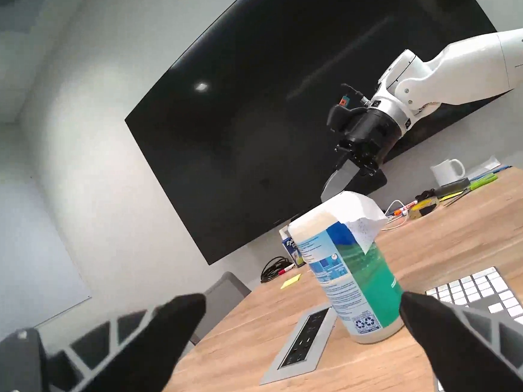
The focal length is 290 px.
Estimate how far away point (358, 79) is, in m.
1.09
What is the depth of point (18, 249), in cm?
188.4
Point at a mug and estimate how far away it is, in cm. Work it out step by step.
Position in the image: (447, 174)
Opposite edges: (435, 177), (463, 165)
Span in the image = √((463 - 435)² + (177 - 165)²) = 30 px
Real span ≈ 11.5 cm
Distance = focal length × real span / span in the image = 290 × 11.5 / 30 = 111.2 cm
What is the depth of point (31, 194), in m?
2.14
